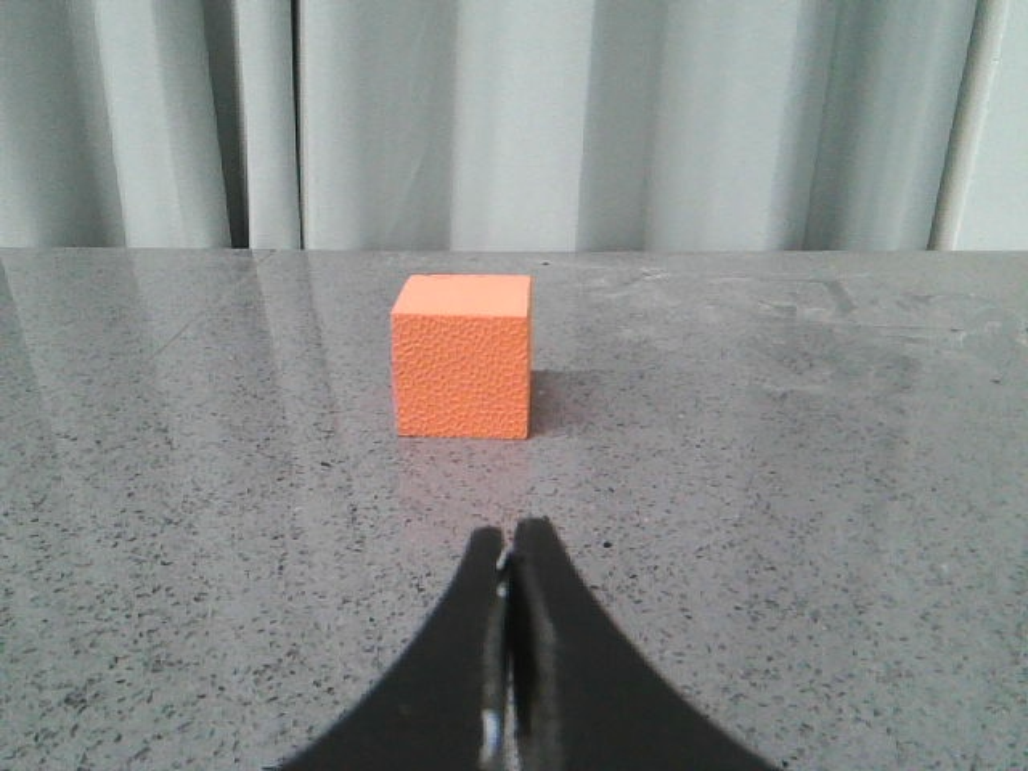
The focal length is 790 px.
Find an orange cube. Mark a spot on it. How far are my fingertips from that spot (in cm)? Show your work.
Where the fingertips would meet: pixel (529, 584), depth ≈ 11.7 cm
Orange cube: pixel (461, 328), depth ≈ 33.6 cm
Ahead = object depth − fingertip depth = 33.6 − 11.7 = 21.9 cm
Right of the fingertips ≈ -2.3 cm
Down from the fingertips ≈ -4.8 cm
Total distance = √(ahead² + right² + down²) = √(21.9² + (-2.3)² + (-4.8)²) = 22.5 cm
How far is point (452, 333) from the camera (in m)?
0.337
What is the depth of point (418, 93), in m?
0.628
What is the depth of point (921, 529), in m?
0.293
